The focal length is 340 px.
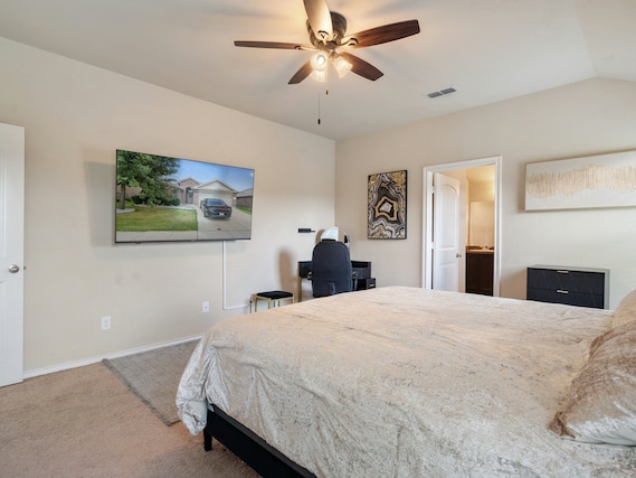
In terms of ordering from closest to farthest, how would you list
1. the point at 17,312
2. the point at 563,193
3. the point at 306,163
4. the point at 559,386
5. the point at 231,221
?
1. the point at 559,386
2. the point at 17,312
3. the point at 563,193
4. the point at 231,221
5. the point at 306,163

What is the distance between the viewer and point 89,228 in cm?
317

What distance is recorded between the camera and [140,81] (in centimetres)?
343

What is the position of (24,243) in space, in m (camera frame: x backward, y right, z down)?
(-2.82, -2.35, 0.04)

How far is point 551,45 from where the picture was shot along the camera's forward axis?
2563 millimetres

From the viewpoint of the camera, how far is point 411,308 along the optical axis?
208 cm

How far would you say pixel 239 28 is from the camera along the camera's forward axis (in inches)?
98.1

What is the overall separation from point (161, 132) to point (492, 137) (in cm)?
359

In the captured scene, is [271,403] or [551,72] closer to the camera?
[271,403]

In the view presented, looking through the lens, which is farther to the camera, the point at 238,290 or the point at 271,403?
the point at 238,290

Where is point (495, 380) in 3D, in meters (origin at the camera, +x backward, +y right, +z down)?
(-1.04, 0.55, 0.44)

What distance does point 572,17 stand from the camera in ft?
7.31

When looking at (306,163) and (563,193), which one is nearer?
(563,193)

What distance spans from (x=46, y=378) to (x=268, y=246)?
2525mm

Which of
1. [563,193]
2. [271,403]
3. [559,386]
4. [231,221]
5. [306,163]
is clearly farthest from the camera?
[306,163]

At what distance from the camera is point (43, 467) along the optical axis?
180cm

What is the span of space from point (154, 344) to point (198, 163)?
1912mm

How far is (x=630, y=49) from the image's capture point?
7.88 feet

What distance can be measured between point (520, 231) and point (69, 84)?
4.54 meters

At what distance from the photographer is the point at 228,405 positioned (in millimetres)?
1582

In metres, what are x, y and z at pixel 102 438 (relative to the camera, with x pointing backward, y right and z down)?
(-2.04, -1.26, 1.17)

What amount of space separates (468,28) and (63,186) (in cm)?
350

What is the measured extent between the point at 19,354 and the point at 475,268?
604 centimetres
